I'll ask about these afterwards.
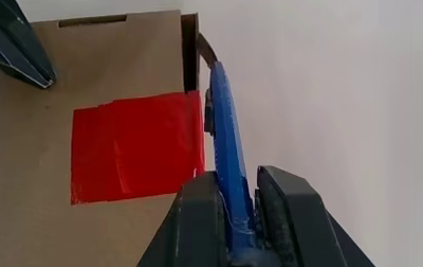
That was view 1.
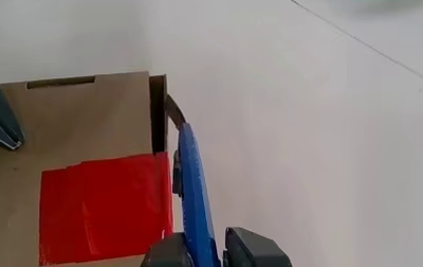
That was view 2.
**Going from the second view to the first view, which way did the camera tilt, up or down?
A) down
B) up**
A

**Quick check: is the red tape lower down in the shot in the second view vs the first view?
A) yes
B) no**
A

